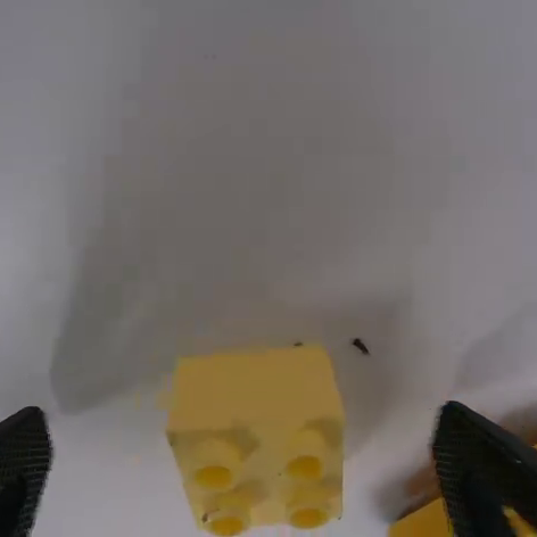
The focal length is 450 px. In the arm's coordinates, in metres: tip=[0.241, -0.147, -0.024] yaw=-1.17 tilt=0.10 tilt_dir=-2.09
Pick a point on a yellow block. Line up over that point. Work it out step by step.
Yellow block: pixel (256, 406)
Spot straight below the gripper: (242, 429)
Error right in the image: about 0.001 m
Error up in the image: about 0.019 m
Image right, in the arm's axes = (cos(yaw), sin(yaw)) = (cos(-1.17), sin(-1.17)) = (0.390, -0.921)
Image up, in the arm's axes = (-sin(yaw), cos(yaw)) = (0.921, 0.390)
Move = error right * image right + error up * image up = 0.001 * (0.390, -0.921) + 0.019 * (0.921, 0.390) = (0.018, 0.006) m
New position = tip + move = (0.241, -0.147) + (0.018, 0.006) = (0.259, -0.141) m
Distance to move = sqrt(0.018^2 + 0.006^2) = 0.019 m
Lined up already (within 0.02 m)? 0.019 < 0.02, so yes
